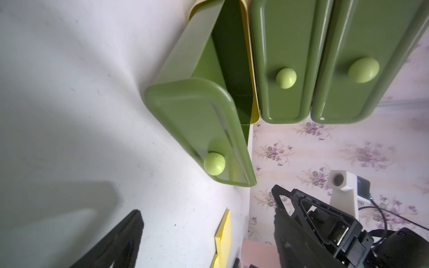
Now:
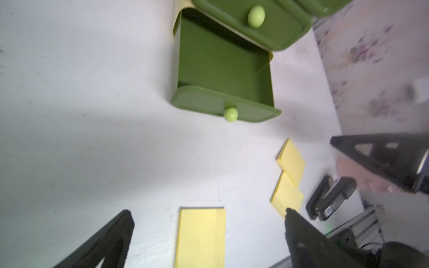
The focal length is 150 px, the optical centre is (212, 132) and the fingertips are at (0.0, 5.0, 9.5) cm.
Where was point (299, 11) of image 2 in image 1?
[308, 101]
